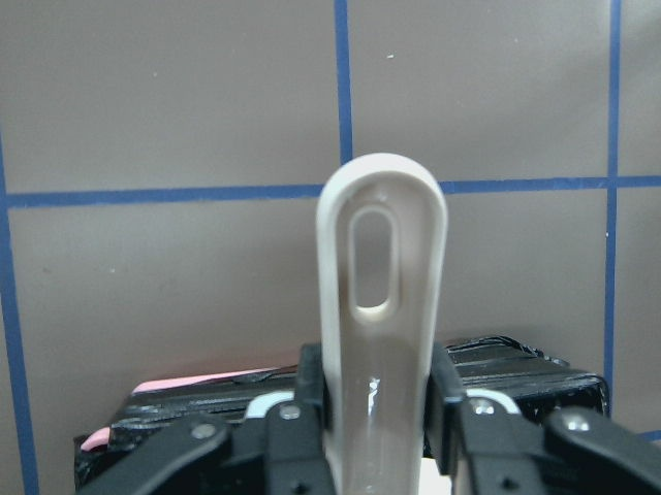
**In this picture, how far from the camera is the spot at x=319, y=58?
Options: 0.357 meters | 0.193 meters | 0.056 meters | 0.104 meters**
0.357 meters

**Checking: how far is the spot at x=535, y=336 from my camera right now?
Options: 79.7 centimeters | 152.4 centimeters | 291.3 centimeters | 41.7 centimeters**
41.7 centimeters

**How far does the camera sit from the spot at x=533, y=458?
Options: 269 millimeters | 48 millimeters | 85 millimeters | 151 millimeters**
85 millimeters

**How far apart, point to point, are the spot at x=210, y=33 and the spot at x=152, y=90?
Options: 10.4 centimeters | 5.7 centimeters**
5.7 centimeters

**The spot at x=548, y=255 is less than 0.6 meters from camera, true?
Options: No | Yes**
Yes

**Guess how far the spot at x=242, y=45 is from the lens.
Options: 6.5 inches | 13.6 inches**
13.6 inches

